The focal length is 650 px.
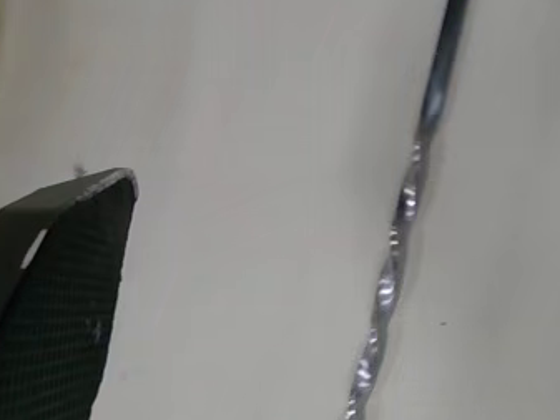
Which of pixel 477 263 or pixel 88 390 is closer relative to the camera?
pixel 88 390

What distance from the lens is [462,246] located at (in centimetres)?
13.7

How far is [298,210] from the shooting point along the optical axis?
0.159 meters

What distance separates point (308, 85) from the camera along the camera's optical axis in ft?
0.511

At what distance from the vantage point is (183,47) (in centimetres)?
17.7

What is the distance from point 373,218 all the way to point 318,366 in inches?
1.51

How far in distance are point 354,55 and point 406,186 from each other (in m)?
0.033

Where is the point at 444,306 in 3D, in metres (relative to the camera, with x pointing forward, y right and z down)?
(0.140, 0.035, 0.020)

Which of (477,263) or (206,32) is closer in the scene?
(477,263)

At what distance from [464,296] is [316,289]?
1.42 inches

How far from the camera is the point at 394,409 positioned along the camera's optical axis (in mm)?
149

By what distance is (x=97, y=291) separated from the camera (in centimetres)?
8.7

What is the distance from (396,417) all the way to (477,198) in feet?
0.171

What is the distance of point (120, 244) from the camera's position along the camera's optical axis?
9.9 cm

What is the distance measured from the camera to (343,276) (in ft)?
0.505

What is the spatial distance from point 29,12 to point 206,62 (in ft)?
0.262

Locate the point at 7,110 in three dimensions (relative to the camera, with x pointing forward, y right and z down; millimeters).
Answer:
(221, -93, -34)

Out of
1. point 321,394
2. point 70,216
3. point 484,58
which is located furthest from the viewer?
point 321,394

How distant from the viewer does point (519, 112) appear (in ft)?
0.424

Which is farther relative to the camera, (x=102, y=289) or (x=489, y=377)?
(x=489, y=377)

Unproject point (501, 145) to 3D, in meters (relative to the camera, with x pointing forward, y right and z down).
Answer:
(0.131, 0.045, -0.013)

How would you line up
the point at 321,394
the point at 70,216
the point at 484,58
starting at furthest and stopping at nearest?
the point at 321,394 > the point at 484,58 > the point at 70,216
